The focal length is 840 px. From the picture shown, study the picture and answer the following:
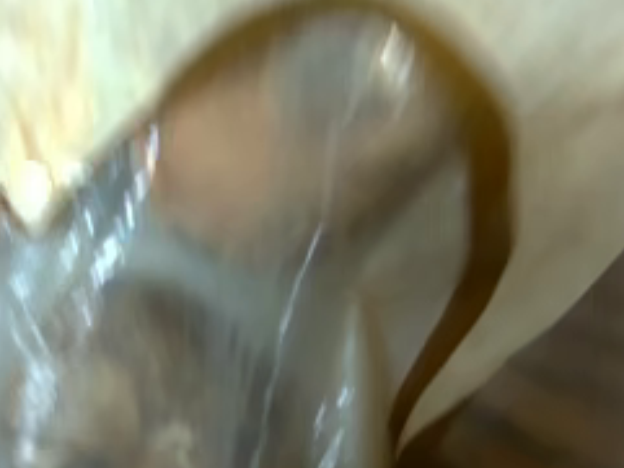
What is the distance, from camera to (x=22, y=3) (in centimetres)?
12.2

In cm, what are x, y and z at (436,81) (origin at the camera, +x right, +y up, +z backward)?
(1.4, 1.7, -9.7)

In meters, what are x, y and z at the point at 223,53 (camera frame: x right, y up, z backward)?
(-0.012, 0.024, -0.111)

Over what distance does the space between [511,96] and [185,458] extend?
0.061 metres

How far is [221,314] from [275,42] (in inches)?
1.39

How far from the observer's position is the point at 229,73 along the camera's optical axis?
0.110 meters

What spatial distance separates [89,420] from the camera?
0.115m

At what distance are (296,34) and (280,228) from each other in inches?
0.94

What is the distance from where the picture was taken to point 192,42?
0.371 ft

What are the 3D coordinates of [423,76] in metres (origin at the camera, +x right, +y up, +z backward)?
(0.012, 0.018, -0.097)

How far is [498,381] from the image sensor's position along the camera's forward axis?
0.416 ft

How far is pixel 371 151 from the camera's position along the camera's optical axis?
9.9 centimetres

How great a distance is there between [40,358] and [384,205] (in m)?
0.055

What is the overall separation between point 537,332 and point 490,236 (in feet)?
0.072

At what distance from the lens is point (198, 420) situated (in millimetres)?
109

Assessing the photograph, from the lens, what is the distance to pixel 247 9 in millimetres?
108

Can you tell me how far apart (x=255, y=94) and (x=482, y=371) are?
5.3cm

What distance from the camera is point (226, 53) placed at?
110 millimetres
